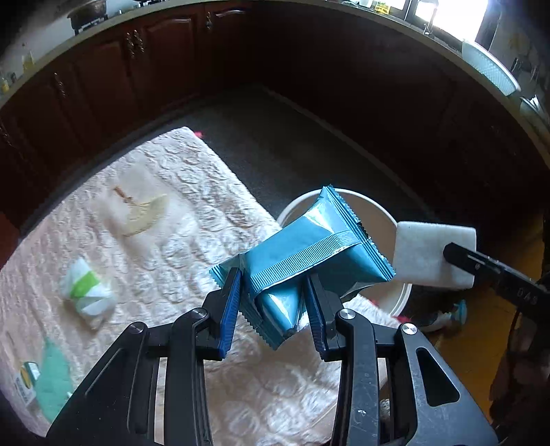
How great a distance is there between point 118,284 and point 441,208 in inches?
49.84

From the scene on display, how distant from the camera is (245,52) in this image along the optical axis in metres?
1.075

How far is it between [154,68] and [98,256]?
1.133 metres

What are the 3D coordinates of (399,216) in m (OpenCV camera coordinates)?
(0.649, -0.043, 0.941)

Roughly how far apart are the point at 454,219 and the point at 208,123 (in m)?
1.516

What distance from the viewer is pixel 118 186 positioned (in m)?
0.248

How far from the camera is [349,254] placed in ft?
0.353

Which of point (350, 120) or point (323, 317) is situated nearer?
point (323, 317)

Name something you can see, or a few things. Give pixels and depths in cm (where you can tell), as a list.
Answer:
- tan scrap (140, 213): 23.0 cm
- blue foil snack wrapper (309, 247): 10.7 cm
- cream quilted cloth (164, 241): 21.7 cm
- white trash bin (385, 220): 37.7 cm
- small carton (26, 380)
- teal scrap (51, 380)

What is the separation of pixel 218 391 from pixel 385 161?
3.968ft

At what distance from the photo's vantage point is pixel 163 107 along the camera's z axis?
3.367 feet

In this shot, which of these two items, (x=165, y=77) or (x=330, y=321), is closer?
(x=330, y=321)

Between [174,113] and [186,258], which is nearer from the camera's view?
[186,258]

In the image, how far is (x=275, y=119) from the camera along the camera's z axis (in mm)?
1219

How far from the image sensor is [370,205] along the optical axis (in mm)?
385

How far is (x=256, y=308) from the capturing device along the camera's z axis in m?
0.106

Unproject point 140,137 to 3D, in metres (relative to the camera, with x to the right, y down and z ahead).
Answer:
(-0.817, -0.546, 1.047)

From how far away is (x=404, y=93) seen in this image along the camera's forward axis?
682 millimetres
